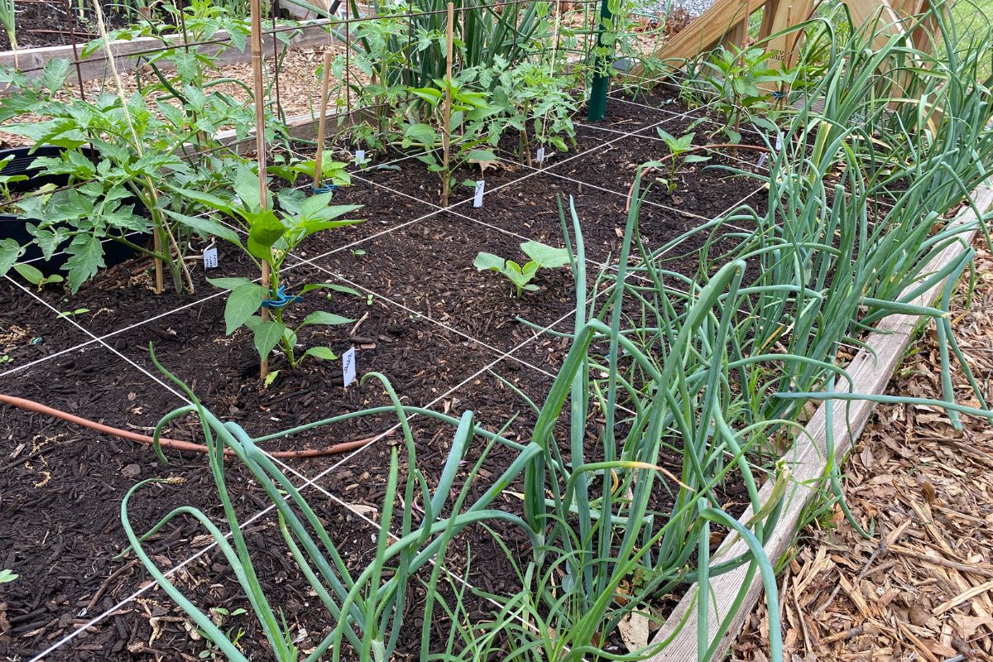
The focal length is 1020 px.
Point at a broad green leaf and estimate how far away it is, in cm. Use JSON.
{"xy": [203, 199], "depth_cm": 155.7}
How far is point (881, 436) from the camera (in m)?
1.79
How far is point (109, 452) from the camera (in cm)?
155.6
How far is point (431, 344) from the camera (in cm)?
188.1
